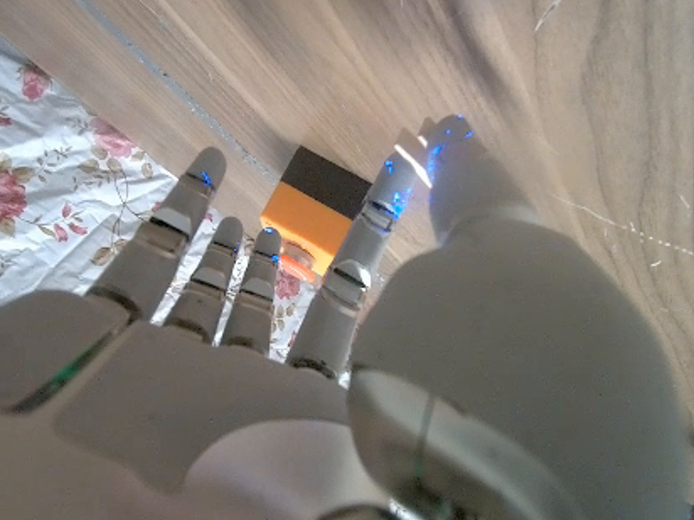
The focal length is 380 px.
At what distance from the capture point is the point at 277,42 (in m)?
0.21

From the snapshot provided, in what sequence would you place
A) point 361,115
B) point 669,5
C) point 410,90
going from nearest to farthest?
point 669,5
point 410,90
point 361,115

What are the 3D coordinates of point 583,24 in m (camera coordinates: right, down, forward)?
(0.077, -0.073, 0.136)

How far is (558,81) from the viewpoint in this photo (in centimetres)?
15.8

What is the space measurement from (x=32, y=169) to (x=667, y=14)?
598 millimetres

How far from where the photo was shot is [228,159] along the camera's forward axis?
0.39 metres

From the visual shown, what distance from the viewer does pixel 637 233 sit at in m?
0.21

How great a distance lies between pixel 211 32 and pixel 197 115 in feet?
0.40

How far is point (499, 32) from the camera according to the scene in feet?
0.49

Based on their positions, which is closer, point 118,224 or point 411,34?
point 411,34

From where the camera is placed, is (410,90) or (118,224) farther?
(118,224)

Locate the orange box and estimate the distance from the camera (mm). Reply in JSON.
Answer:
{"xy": [312, 221], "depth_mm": 279}

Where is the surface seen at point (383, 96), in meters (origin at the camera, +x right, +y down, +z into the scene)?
(0.018, -0.081, 0.207)

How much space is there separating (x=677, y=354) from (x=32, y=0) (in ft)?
1.87

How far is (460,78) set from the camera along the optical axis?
17.5 cm

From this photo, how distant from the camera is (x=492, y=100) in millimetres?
179

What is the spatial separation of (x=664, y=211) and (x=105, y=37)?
0.39m

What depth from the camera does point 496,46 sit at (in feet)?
0.51
